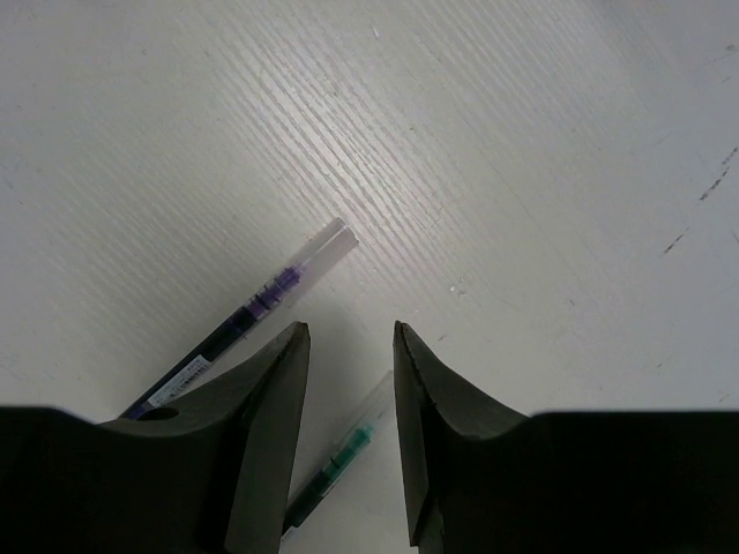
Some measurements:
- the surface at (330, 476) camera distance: 21.0 cm
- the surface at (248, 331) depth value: 20.1 cm
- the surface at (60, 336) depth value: 19.0 cm
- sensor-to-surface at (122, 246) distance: 19.0 cm
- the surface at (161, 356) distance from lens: 19.7 cm
